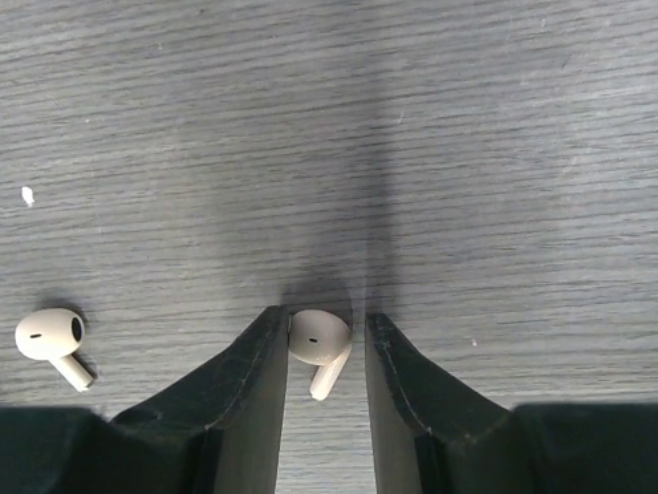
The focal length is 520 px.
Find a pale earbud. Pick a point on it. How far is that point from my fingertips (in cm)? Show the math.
Where the fingertips would meet: at (323, 326), depth ≈ 14.9 cm
Pale earbud: at (49, 333), depth ≈ 15.2 cm
Forward = object depth - fingertip depth = 15.2 - 14.9 = 0.3 cm
Right of the fingertips ≈ -8.1 cm
Down from the fingertips ≈ 0.3 cm
Total distance = sqrt(forward^2 + right^2 + down^2) = sqrt(0.3^2 + (-8.1)^2 + 0.3^2) = 8.1 cm
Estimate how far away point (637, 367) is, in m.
0.147
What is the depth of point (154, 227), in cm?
14.5
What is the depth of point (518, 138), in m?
0.124
